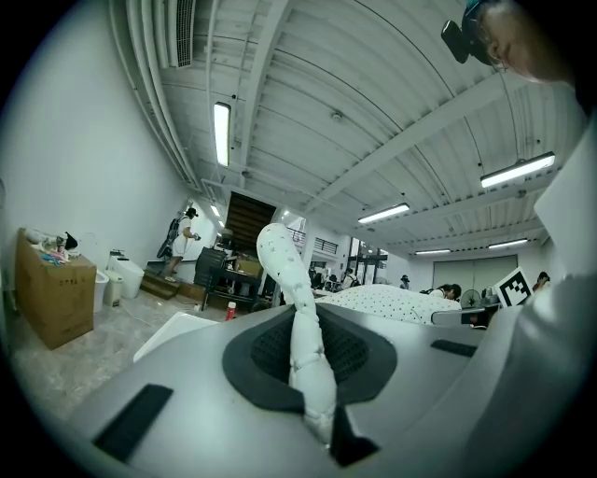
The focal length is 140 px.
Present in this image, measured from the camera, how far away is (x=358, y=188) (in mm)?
2441

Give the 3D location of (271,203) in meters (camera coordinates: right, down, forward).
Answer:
(-0.728, -0.847, 3.433)

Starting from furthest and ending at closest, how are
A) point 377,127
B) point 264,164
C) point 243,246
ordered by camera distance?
point 243,246
point 264,164
point 377,127

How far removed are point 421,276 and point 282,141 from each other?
21.343 feet

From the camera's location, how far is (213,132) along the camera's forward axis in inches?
67.03

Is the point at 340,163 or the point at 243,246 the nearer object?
the point at 340,163

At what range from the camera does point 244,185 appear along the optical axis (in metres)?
3.079

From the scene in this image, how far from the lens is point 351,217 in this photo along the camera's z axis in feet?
11.964

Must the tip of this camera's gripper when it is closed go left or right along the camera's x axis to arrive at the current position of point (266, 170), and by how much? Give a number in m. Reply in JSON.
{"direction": "left", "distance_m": 0.687}

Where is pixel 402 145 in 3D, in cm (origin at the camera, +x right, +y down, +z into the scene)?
(115.2, -104.3, 122.8)

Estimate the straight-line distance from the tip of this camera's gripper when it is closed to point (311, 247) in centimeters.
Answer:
347.2

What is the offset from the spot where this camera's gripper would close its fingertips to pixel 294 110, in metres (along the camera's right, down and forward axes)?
(-0.087, -1.533, 1.214)

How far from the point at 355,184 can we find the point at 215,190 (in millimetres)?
3484

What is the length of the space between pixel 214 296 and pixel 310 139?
10.829 ft

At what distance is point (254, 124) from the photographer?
1542 mm

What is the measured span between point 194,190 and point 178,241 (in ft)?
6.733

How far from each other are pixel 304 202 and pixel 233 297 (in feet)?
8.807

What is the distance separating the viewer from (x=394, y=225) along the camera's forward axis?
3.372 metres

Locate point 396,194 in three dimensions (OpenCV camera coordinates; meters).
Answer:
(1.761, -0.776, 2.246)

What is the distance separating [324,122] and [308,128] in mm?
224

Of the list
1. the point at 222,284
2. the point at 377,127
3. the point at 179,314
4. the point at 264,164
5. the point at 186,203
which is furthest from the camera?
the point at 186,203

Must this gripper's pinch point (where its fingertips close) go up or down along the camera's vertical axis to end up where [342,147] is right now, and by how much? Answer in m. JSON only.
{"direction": "up", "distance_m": 1.283}

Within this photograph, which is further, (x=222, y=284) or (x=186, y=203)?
(x=186, y=203)

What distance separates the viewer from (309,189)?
114.24 inches

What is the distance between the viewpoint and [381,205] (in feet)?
8.956

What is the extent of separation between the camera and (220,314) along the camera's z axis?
7.205 ft

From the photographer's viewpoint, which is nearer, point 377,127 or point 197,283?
point 377,127
